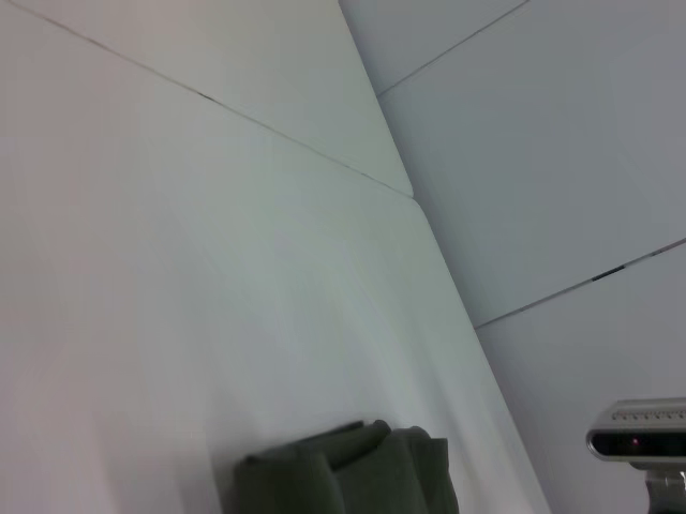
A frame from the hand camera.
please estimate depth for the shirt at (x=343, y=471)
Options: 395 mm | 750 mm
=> 395 mm
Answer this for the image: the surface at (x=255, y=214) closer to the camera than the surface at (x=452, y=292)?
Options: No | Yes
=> Yes
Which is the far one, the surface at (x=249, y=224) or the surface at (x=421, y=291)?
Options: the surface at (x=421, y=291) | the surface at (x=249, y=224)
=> the surface at (x=421, y=291)
